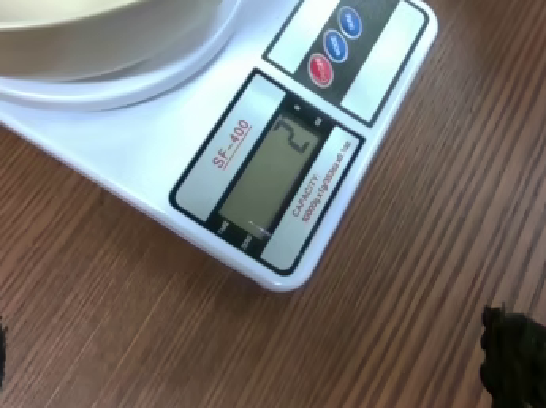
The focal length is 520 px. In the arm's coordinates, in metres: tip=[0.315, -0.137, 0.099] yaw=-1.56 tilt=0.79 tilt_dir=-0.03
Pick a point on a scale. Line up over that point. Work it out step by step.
Scale: at (291, 168)
Going straight down, the gripper lands at: (236, 334)
Offset right in the image ≈ 0.021 m
Offset up in the image ≈ 0.064 m
Image right, in the arm's axes = (cos(yaw), sin(yaw)) = (cos(-1.56), sin(-1.56)) = (0.011, -1.000)
Image up, in the arm's axes = (-sin(yaw), cos(yaw)) = (1.000, 0.011)
Move = offset right × image right + offset up × image up = 0.021 × (0.011, -1.000) + 0.064 × (1.000, 0.011) = (0.064, -0.020) m
New position = tip + move = (0.315, -0.137) + (0.064, -0.020) = (0.379, -0.157) m
Length of the move = √(0.064² + (-0.020)²) = 0.067 m
Lined up before moving (within 0.02 m)? 0.067 ≥ 0.02, so no
